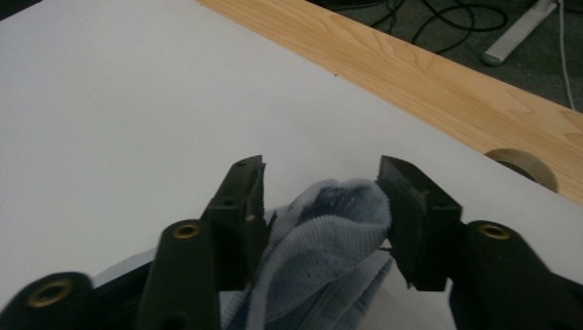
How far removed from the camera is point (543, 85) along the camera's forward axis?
1.03 metres

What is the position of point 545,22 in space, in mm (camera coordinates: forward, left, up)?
(1198, -1024, 572)

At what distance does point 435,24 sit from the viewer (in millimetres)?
1268

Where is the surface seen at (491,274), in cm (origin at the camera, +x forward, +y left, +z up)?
(5.6, -3.8, -2.1)

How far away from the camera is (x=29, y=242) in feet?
0.66

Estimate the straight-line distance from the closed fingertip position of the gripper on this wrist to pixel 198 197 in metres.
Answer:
0.12

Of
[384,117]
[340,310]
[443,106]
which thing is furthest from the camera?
[443,106]

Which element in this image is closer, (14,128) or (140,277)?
(140,277)

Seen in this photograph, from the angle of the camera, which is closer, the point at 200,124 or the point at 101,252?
the point at 101,252

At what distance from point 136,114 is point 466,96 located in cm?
28.6

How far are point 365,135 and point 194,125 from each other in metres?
0.14

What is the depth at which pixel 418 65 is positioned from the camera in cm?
28.3

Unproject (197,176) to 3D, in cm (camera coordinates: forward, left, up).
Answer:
(21.7, 6.8, -0.9)

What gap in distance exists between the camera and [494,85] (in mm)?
259

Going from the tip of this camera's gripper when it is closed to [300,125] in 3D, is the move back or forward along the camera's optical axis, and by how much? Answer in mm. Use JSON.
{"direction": "forward", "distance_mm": 120}

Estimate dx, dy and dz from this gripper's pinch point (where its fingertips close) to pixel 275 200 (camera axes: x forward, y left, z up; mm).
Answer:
(88, 19, -17)

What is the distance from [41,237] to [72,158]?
0.214 ft

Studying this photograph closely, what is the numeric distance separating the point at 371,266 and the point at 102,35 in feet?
1.22

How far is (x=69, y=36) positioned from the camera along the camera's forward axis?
0.34m

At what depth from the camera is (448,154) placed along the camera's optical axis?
0.673 feet

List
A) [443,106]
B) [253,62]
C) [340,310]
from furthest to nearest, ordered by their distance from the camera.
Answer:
[253,62], [443,106], [340,310]

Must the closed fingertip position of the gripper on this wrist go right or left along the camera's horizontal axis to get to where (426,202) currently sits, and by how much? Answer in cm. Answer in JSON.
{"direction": "right", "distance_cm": 2.4}

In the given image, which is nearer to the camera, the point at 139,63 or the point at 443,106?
the point at 443,106

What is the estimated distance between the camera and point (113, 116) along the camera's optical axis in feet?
0.85

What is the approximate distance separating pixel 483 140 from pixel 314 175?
138 mm

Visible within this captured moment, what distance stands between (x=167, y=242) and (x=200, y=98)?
0.710ft

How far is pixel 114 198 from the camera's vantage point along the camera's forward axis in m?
0.21
